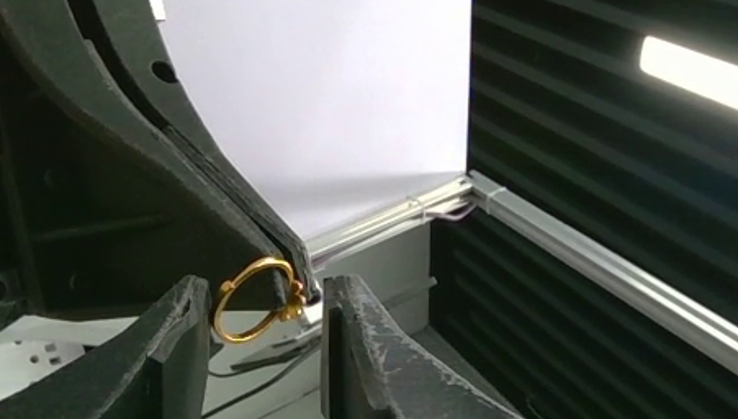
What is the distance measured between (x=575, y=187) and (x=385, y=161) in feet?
7.202

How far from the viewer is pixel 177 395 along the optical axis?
0.099 m

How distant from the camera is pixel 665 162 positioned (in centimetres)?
260.5

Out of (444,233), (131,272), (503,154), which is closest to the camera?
(131,272)

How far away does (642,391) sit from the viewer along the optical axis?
10.134ft

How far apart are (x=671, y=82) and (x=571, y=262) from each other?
1.648 metres

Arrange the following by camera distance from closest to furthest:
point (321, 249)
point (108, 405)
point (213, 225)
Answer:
1. point (108, 405)
2. point (213, 225)
3. point (321, 249)

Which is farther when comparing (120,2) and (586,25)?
(586,25)

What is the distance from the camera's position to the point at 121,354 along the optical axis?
0.095 meters

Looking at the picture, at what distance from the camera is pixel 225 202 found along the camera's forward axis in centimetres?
16.8

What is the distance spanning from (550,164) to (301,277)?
296.4 cm

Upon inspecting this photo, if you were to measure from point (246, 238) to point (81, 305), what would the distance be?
6.4cm

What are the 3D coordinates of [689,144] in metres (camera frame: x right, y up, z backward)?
(1.101, 0.227, -2.507)

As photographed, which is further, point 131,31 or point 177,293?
point 131,31

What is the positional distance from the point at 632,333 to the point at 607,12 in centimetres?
130.1

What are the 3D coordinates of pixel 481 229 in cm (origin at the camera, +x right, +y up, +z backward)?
(54.3, -9.6, -351.6)

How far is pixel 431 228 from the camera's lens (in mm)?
3803

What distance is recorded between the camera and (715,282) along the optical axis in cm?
266.0

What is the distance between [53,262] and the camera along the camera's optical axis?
193mm

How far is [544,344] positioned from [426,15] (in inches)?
112.83

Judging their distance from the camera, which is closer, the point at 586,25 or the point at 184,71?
the point at 184,71

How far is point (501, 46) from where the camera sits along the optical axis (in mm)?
2969

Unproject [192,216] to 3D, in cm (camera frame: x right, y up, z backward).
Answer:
(-4.4, -0.2, -17.0)
